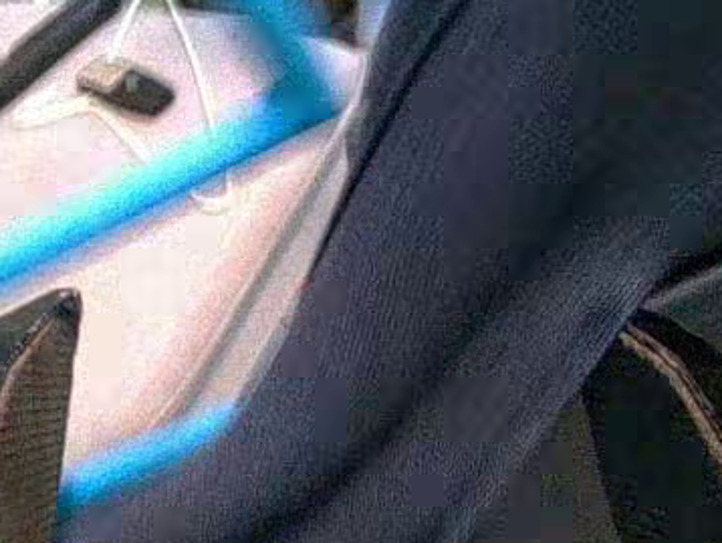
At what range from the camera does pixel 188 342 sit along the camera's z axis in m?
0.668

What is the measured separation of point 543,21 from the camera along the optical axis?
79 mm

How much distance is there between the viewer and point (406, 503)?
0.102m

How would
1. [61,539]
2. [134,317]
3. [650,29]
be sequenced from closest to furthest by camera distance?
[650,29] < [61,539] < [134,317]

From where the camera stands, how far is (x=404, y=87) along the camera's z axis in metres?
0.087

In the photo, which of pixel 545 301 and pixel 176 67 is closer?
pixel 545 301

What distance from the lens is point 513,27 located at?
8.0 cm

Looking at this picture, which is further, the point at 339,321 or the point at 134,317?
the point at 134,317

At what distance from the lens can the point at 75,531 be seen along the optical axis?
4.31 inches

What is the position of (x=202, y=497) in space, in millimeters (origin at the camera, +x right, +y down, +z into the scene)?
(-20, 28, 102)

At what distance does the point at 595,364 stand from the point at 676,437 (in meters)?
0.010

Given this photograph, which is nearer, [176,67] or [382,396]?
[382,396]

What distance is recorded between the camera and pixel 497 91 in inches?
3.31

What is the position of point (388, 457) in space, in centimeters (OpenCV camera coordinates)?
(0.3, 2.2, 10.1)

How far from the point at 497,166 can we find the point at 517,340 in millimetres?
20

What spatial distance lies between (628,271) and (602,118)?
0.017m

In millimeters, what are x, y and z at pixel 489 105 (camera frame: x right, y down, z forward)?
(13, -17, 85)

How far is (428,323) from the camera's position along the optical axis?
95mm

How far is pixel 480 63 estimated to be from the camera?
83 millimetres

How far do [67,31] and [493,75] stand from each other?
0.872 m

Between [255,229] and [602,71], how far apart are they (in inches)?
25.89

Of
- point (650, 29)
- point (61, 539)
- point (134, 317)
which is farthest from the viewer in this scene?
point (134, 317)

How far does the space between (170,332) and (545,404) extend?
601 millimetres
